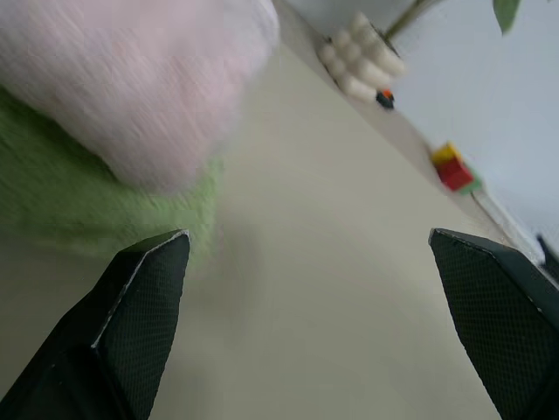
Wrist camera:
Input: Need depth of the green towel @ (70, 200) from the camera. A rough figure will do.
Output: 9 cm
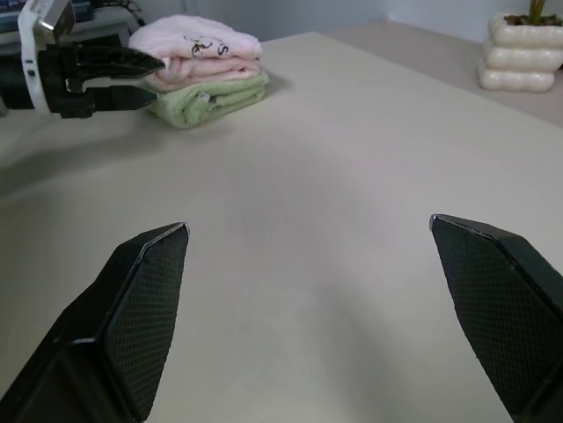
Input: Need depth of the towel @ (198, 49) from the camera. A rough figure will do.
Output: 42 cm
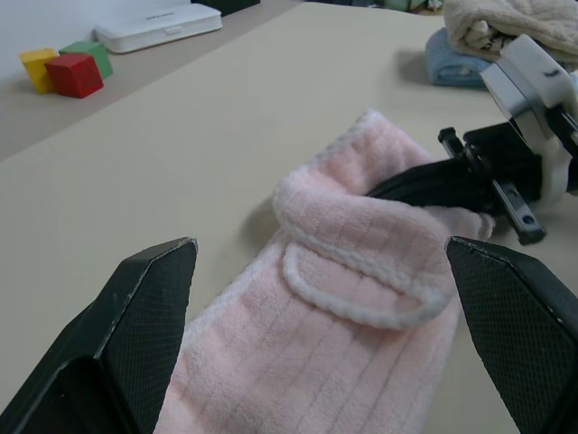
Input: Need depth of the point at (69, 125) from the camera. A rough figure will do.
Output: 38 cm
